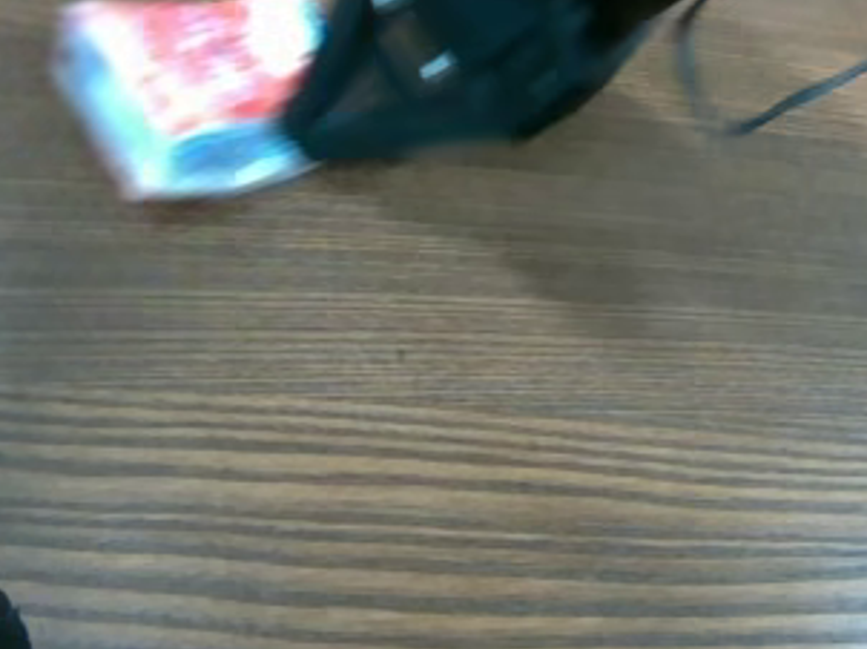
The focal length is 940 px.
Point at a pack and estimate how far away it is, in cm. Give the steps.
Position in the image: (188, 84)
Edges: (185, 0), (197, 195)
Size in the image = √((197 - 185)² + (195 - 0)²) = 195 px
Actual size ≈ 5.8 cm
Depth = focal length · actual size / size in the image = 940 · 5.8 / 195 = 28.0 cm
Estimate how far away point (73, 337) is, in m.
0.24
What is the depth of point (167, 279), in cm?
25.5
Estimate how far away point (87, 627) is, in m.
0.21
